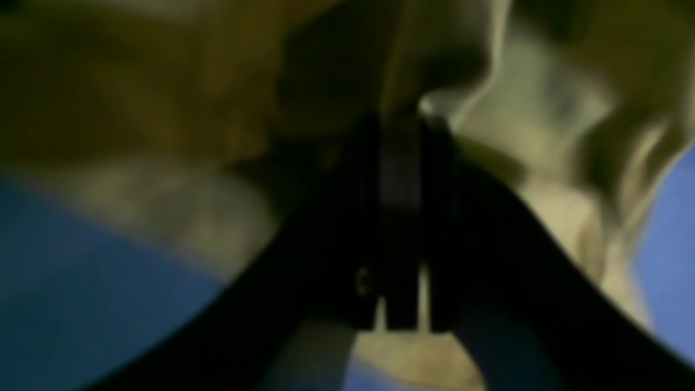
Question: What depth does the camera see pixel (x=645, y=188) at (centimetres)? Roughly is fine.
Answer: roughly 16 centimetres

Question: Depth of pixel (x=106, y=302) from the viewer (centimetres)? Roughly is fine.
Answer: roughly 17 centimetres

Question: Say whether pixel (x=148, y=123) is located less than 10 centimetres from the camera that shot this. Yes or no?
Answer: no

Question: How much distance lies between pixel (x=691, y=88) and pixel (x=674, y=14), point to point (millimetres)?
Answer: roughly 23 millimetres

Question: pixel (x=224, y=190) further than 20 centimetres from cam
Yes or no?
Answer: no

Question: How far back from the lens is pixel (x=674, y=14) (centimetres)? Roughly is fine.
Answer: roughly 13 centimetres

